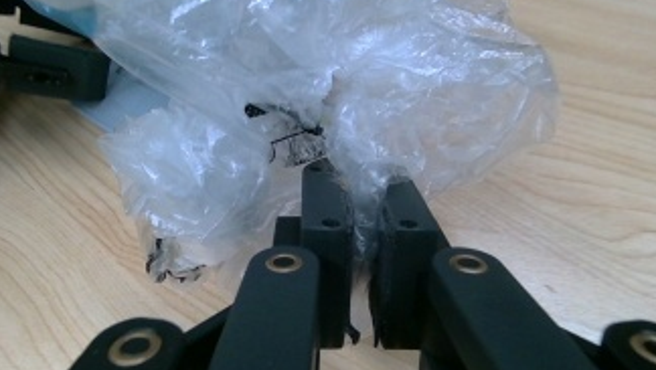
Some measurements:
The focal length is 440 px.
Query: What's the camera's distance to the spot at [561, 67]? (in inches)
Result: The depth is 7.6 inches.
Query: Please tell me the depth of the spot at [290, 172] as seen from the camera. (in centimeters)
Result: Depth: 10.9 centimeters.
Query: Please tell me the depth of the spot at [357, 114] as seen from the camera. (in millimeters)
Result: Looks like 111 millimeters.
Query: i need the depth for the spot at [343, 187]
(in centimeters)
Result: It's about 9.7 centimeters away.
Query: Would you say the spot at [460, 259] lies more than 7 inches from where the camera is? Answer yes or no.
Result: No
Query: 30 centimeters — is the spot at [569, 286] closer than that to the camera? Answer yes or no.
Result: Yes
